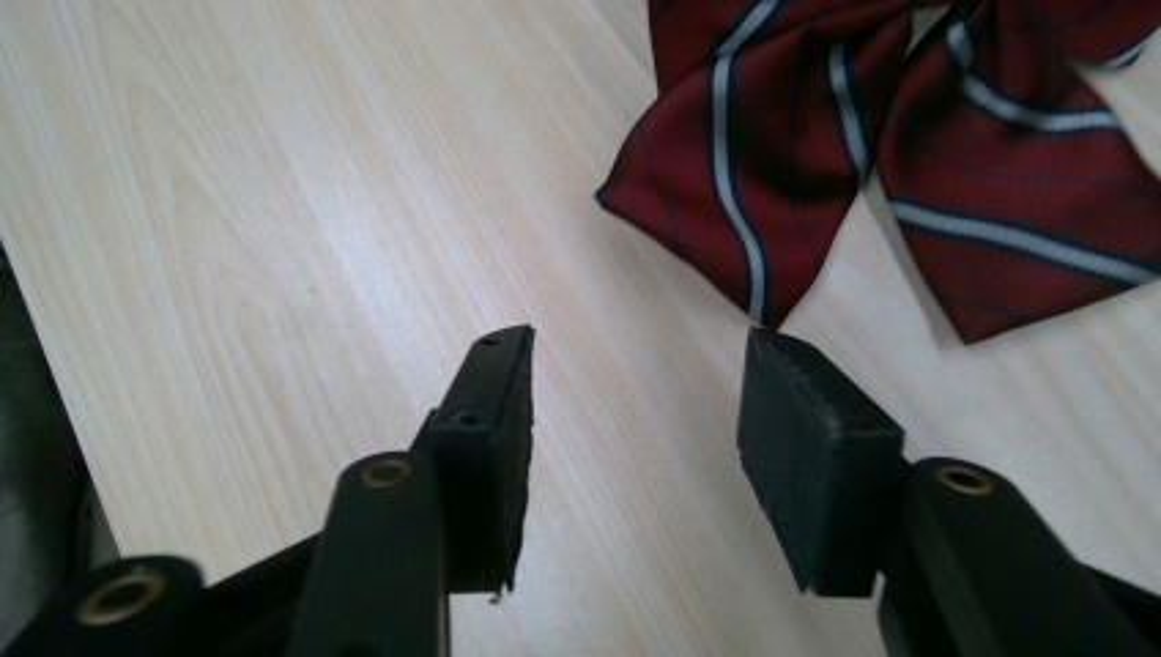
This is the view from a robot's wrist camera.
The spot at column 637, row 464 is 0mm above the tabletop.
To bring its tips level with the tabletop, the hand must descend 55mm.
